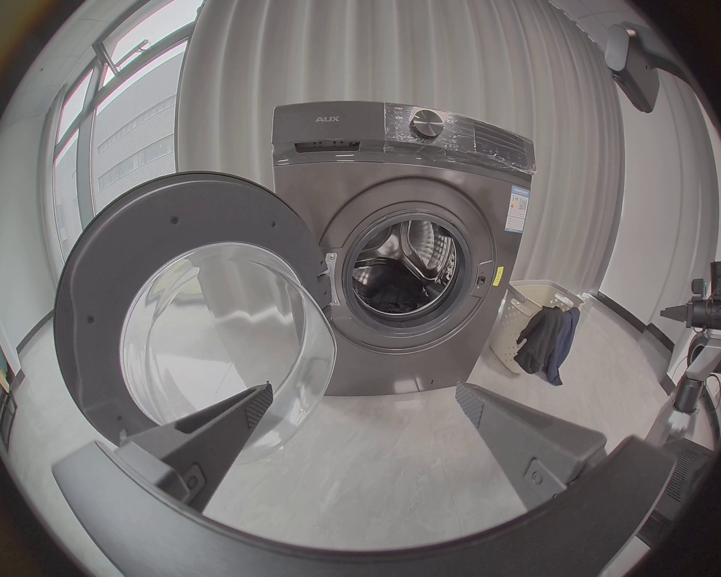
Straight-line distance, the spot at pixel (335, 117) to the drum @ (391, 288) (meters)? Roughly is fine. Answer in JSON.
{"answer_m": 0.55}
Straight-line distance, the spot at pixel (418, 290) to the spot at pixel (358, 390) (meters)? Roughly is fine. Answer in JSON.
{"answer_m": 0.43}
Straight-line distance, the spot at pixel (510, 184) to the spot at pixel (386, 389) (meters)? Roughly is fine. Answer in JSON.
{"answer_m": 0.70}
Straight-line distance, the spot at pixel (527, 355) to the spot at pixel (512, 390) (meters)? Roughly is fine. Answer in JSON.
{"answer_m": 0.18}
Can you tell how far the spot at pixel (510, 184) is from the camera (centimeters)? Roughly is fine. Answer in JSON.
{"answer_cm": 34}
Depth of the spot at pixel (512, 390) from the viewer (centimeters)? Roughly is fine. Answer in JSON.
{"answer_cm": 62}
